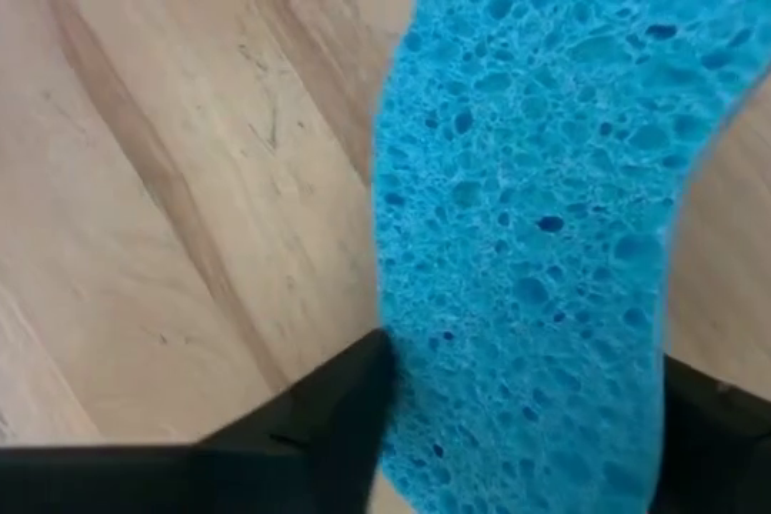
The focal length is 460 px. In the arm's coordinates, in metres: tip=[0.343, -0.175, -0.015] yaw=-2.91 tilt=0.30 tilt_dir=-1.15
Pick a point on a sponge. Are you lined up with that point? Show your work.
Sponge: at (538, 244)
Going straight down, the gripper lands at: (486, 342)
Gap right in the picture ~ 0.008 m
Gap up in the picture ~ 0.024 m
Picture right, in the arm's axes = (cos(yaw), sin(yaw)) = (cos(-2.91), sin(-2.91)) = (-0.973, -0.230)
Picture up, in the arm's axes = (-sin(yaw), cos(yaw)) = (0.230, -0.973)
Move = gap right * picture right + gap up * picture up = 0.008 * (-0.973, -0.230) + 0.024 * (0.230, -0.973) = (-0.002, -0.025) m
New position = tip + move = (0.343, -0.175) + (-0.002, -0.025) = (0.341, -0.200) m
Distance to move = sqrt((-0.002)**2 + (-0.025)**2) = 0.025 m
Lined up (within 0.02 m)? 0.025 >= 0.02, so no
